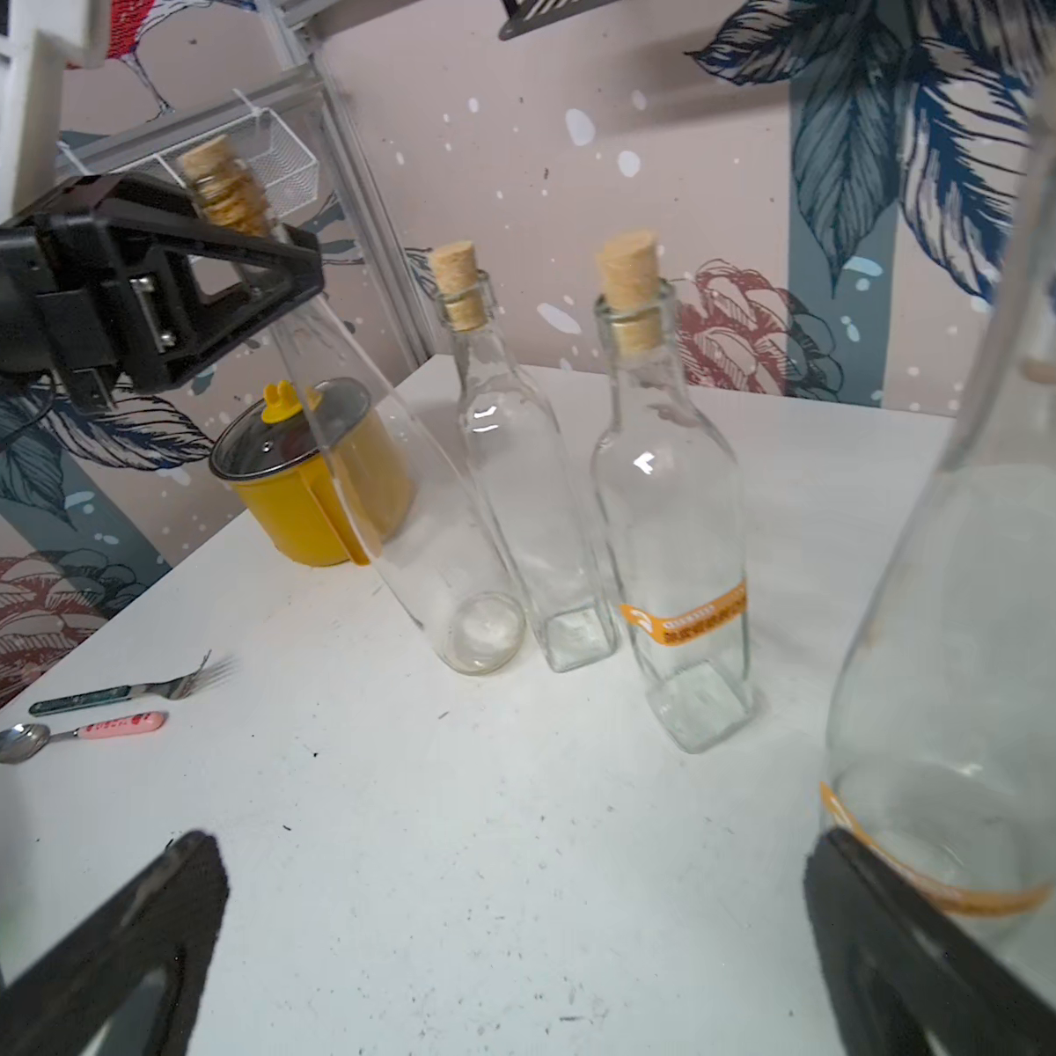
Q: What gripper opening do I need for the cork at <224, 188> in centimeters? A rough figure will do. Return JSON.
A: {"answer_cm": 3}
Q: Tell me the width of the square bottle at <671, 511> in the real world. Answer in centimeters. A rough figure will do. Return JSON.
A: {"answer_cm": 6}
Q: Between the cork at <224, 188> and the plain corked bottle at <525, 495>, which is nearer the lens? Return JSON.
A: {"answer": "cork"}
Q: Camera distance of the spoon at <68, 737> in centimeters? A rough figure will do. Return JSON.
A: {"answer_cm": 53}
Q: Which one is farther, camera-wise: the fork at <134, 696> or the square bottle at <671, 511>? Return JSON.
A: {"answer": "fork"}
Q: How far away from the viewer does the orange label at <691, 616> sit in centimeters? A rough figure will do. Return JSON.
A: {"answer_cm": 28}
